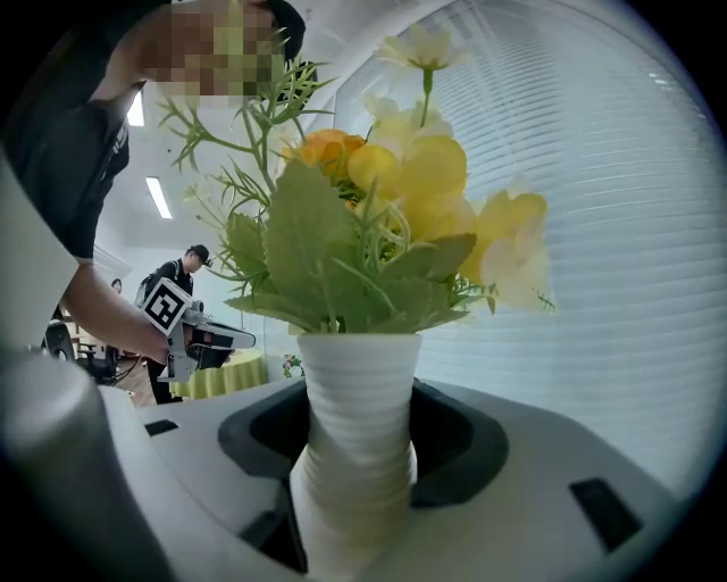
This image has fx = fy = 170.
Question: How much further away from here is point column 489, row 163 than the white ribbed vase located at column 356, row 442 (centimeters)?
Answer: 14.7 cm

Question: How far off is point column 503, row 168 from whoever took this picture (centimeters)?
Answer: 20.0 cm

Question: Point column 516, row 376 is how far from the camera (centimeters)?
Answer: 19.0 cm

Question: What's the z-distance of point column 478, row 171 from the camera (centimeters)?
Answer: 23.2 cm

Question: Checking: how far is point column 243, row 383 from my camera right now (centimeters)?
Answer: 102.8 cm

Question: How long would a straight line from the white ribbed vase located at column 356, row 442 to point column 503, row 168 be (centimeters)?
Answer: 38.5 cm

